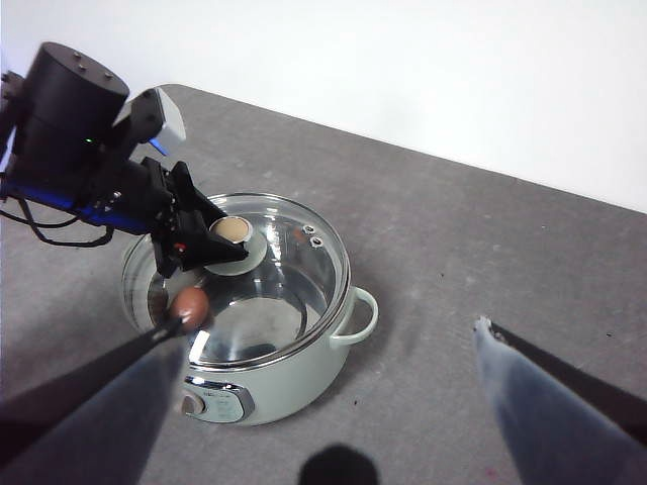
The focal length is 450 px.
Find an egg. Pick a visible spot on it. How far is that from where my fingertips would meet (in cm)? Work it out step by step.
Where the fingertips would meet: pixel (331, 328), depth ≈ 13.4 cm
Egg: pixel (189, 305), depth ≈ 54.1 cm
Forward = object depth − fingertip depth = 54.1 − 13.4 = 40.7 cm
Right of the fingertips ≈ -16.8 cm
Down from the fingertips ≈ 5.1 cm
Straight-line distance = √(forward² + right² + down²) = √(40.7² + (-16.8)² + 5.1²) = 44.3 cm
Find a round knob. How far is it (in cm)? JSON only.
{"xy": [192, 401], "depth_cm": 44.2}
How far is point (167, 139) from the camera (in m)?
0.38
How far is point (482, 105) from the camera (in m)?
0.79
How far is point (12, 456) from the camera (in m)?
0.07
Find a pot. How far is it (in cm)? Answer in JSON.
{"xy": [237, 381], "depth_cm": 42.9}
